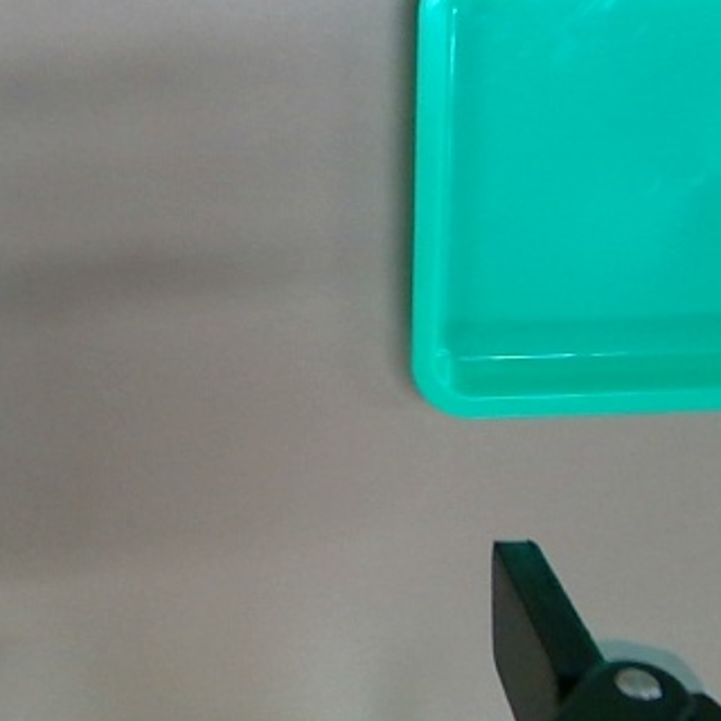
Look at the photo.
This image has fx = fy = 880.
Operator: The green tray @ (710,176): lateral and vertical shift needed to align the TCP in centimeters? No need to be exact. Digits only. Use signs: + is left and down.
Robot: (-25, -6)
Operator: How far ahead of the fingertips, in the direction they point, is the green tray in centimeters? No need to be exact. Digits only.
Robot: 33
